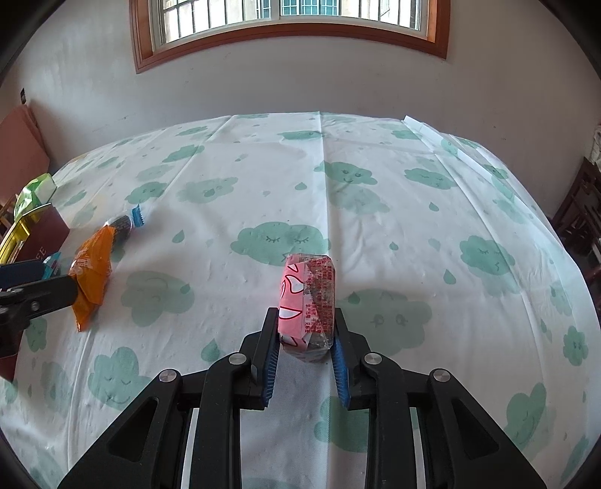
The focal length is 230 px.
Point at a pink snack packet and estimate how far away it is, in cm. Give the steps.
Pixel: (305, 323)
Edges: (279, 306), (334, 309)
Apparent size = sqrt((334 - 279)**2 + (309 - 306)**2) = 55 px
True size ~ 2.5 cm
Depth = focal length * true size / apparent size = 230 * 2.5 / 55 = 10.5 cm
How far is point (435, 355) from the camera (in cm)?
11.2
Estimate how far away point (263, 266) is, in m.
0.157
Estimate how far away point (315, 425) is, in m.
0.092
